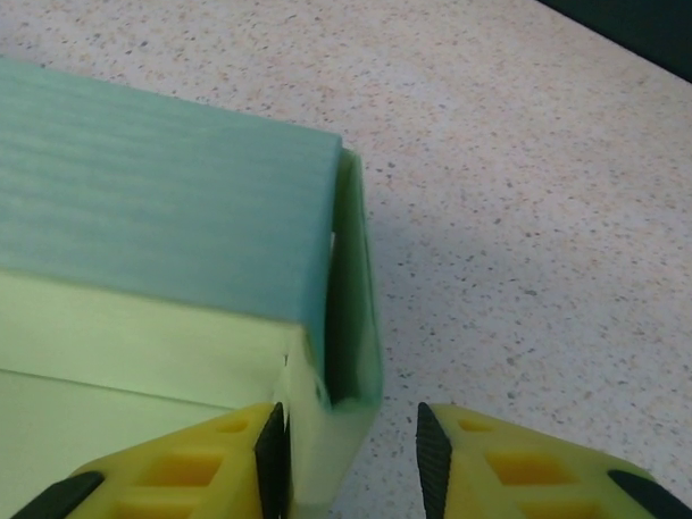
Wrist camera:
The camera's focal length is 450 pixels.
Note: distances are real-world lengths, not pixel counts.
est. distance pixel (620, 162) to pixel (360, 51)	20.1 centimeters.
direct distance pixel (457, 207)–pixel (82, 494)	23.8 centimeters.
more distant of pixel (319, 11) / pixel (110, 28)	Pixel (319, 11).
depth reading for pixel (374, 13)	33.4 centimeters.
